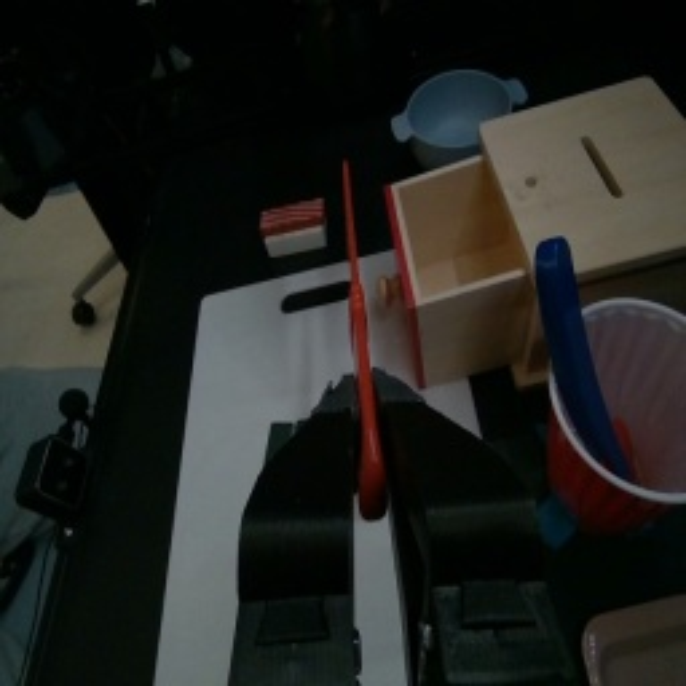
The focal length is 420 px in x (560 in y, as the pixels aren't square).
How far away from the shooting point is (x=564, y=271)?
22.6cm

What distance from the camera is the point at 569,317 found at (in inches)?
9.15

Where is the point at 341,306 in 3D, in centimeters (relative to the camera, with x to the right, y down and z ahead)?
(-0.4, -2.9, 44.0)

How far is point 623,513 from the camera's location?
0.24 m

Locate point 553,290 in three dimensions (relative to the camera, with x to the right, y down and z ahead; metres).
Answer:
(0.114, -0.022, 0.229)

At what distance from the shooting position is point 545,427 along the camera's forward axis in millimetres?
345

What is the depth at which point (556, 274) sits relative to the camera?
0.23 meters

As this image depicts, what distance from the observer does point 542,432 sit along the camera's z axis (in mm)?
343

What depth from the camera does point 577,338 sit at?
0.24 meters

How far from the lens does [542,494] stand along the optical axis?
0.32m

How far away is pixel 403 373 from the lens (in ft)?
1.28
